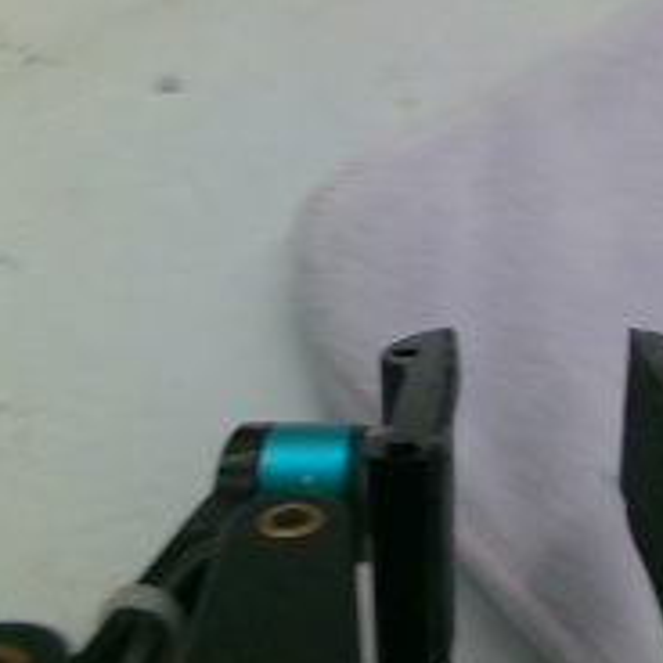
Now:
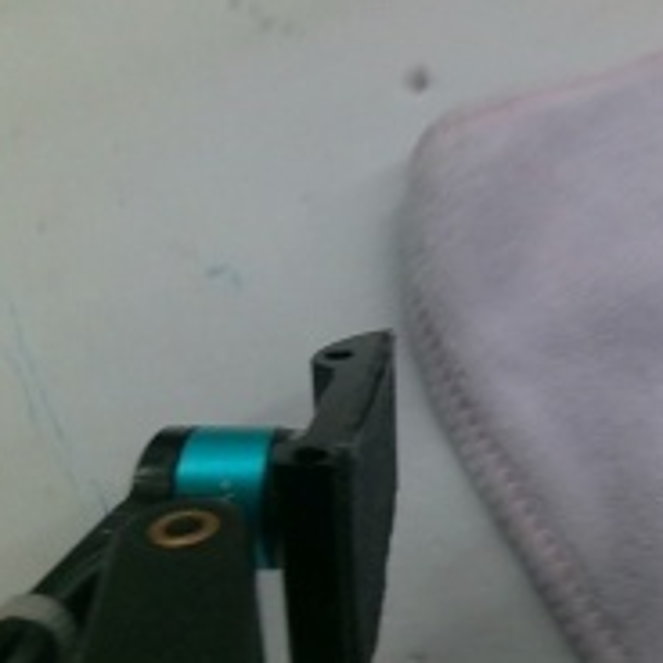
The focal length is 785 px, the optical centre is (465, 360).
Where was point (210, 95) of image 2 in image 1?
out of view
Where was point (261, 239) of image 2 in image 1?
[35, 231]
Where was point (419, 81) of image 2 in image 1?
[169, 87]
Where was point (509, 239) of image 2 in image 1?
[249, 199]
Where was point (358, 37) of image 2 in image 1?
[114, 60]
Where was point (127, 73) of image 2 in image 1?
out of view
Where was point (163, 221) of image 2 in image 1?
out of view
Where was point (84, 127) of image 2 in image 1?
out of view
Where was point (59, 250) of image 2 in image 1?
out of view
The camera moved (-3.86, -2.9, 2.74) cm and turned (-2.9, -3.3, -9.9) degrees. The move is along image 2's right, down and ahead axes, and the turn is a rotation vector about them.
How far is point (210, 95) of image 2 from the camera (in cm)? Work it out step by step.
Match in image 1: out of view, so can't triangulate
Depth ≈ 15.8 cm
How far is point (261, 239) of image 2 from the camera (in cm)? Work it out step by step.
Match in image 1: (35, 231)
Lens distortion: small
Corrected for the turn = (35, 231) rotated by (2.9, 3.3, 9.9) degrees = (118, 127)
Shift in x = 118 - 261 = -143 px
Pixels from centre = 118 - 465 = -347 px
Depth = (focal length × move right - pixels from centre × move ahead) / shift = (785 × (-3.86) - (-347) × 2.74) / (-143) = (-3030.1 - (-950.78)) / (-143) = -2079.32 / (-143) = 14.5 cm
